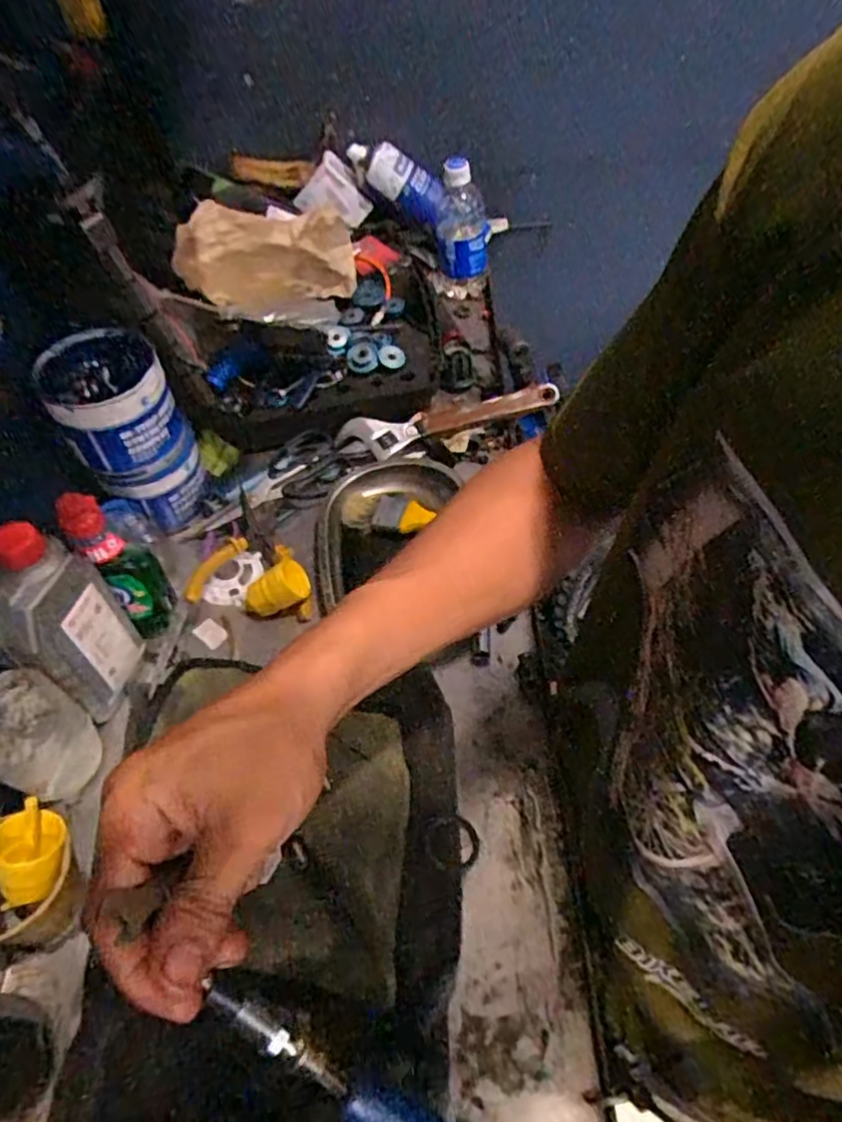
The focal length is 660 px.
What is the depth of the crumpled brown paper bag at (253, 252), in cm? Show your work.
Edges: (171, 257), (356, 270)
True span ≈ 21.3 cm
Span in pixels = √((356 − 171)² + (270 − 257)²) = 185 px
Depth = focal length × true span / span in pixels = 660 × 21.3 / 185 = 76.0 cm
